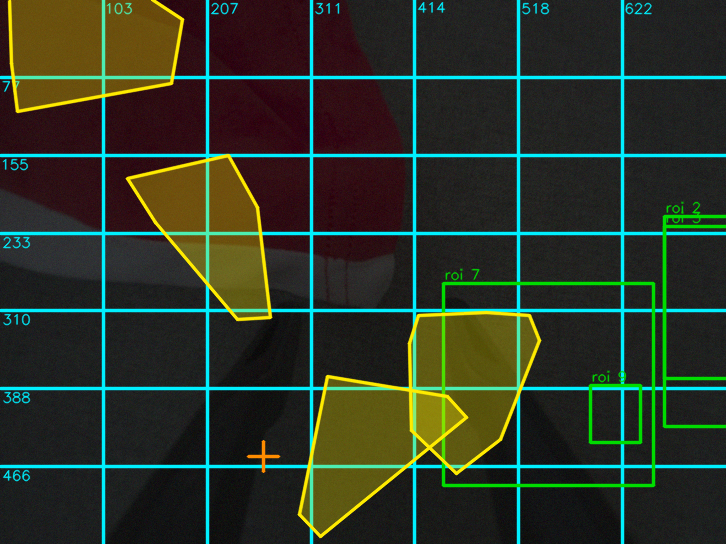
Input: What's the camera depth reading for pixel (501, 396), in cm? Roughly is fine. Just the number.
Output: 8
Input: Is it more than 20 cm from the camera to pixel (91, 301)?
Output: No.
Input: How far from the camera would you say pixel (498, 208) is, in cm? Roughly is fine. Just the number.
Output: 12
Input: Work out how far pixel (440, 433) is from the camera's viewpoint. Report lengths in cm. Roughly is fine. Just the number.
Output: 11
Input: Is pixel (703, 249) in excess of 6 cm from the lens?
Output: Yes.
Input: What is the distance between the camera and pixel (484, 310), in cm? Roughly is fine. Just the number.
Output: 12
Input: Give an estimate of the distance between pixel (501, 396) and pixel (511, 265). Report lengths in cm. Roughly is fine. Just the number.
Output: 5
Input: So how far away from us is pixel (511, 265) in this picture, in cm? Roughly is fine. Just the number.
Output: 12
